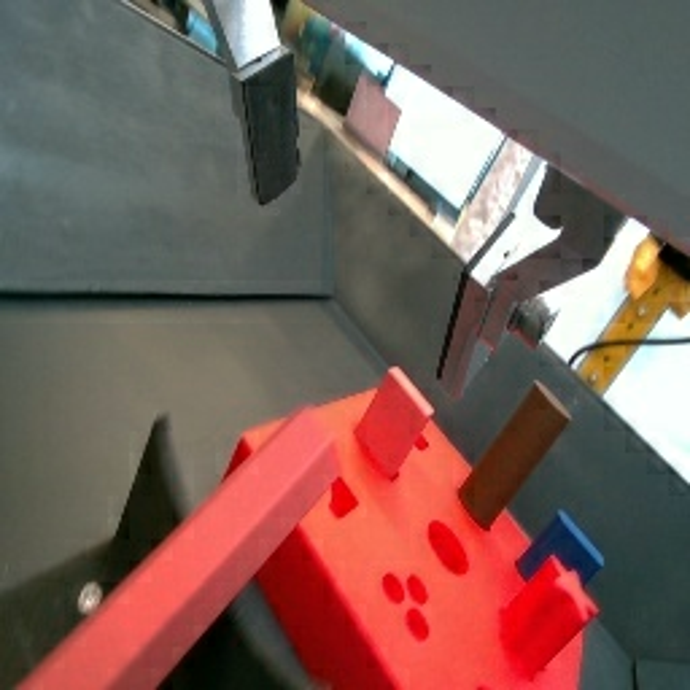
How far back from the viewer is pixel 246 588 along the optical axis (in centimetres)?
25.9

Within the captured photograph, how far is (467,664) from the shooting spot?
248mm

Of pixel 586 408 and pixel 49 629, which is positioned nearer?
pixel 49 629

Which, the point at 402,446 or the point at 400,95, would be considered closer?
the point at 402,446

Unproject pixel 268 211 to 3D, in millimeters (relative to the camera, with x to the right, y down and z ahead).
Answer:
(-87, -126, 529)

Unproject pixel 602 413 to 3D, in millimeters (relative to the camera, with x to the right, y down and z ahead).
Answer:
(309, 60, 487)

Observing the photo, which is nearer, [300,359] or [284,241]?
[300,359]

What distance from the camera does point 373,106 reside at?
2167mm

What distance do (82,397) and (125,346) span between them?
0.194ft

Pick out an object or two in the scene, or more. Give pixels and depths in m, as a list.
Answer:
- bar [216,553]: 0.163 m

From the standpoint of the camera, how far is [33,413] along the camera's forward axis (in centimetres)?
25.3

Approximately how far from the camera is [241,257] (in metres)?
0.483

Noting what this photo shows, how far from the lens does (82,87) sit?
34.8cm

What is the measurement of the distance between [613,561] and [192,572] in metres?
0.494

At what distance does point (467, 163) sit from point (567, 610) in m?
1.948

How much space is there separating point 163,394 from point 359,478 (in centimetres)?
15.8

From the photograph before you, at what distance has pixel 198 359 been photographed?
14.74 inches

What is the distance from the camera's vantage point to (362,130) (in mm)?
2207
